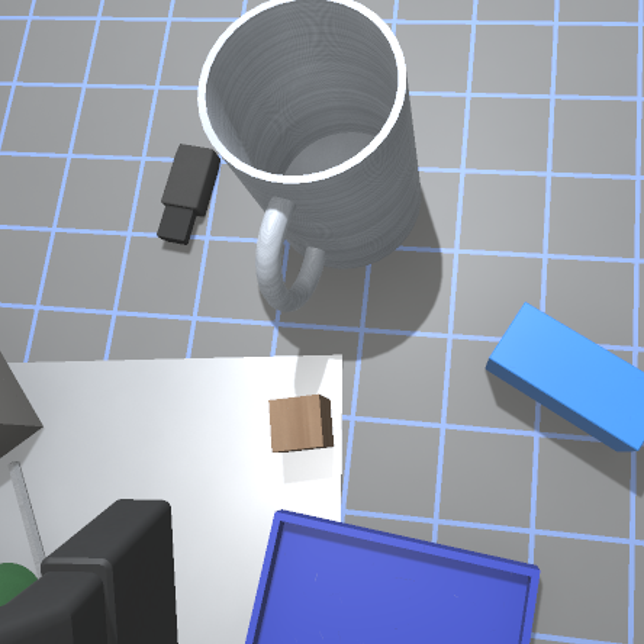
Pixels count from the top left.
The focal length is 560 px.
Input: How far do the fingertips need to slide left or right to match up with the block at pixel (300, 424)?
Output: left 5.8 cm
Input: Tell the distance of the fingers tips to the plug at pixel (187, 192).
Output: 26.8 cm
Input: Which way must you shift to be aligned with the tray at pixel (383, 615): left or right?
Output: left
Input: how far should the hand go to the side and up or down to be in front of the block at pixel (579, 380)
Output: right 6.3 cm, up 0.0 cm
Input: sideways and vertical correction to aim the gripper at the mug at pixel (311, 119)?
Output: left 5.9 cm, up 12.1 cm
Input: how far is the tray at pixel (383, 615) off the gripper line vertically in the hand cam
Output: down 10.8 cm
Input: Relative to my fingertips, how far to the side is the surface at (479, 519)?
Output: right 2.4 cm
